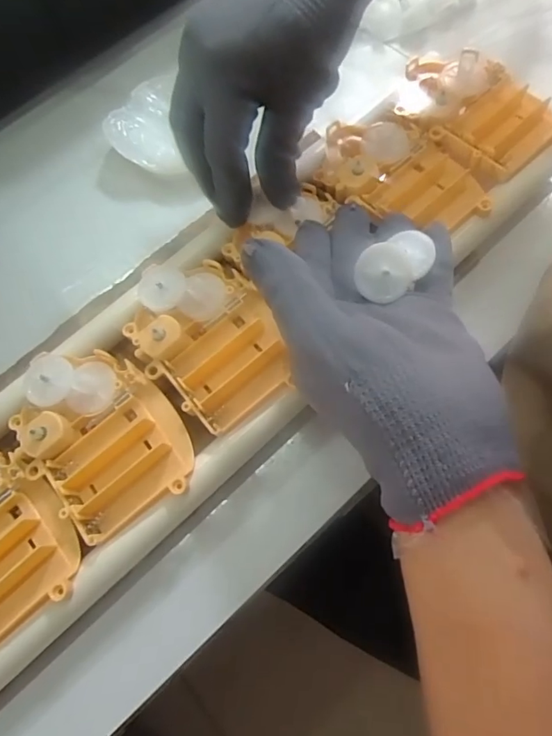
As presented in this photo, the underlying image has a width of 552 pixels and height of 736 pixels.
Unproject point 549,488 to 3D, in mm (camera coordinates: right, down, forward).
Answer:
(118, 52, 211)

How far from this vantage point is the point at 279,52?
0.734 ft

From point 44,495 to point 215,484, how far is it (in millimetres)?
87

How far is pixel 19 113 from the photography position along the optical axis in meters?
0.46

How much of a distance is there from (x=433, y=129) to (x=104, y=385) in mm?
245

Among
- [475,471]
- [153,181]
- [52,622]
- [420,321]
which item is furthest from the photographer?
[153,181]

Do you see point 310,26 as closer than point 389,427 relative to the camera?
No

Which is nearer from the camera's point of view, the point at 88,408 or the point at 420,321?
the point at 420,321

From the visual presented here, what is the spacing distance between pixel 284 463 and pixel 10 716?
7.27 inches

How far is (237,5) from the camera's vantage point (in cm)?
22.3

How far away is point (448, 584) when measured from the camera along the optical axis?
0.537ft

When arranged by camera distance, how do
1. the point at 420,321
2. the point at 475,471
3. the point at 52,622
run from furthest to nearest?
the point at 52,622 > the point at 420,321 > the point at 475,471

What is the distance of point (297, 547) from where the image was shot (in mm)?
256

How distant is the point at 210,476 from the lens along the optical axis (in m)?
0.25

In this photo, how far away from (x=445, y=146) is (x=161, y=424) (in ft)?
0.77

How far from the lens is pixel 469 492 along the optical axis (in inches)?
6.21

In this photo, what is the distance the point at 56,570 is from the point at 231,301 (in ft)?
0.52

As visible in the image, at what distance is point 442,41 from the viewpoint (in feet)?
1.23

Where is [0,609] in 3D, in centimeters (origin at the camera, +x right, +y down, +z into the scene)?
(-12.8, 11.2, 22.8)

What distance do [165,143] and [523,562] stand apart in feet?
1.06

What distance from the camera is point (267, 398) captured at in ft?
0.83

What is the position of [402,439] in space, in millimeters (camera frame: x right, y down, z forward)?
(42, 23, 162)
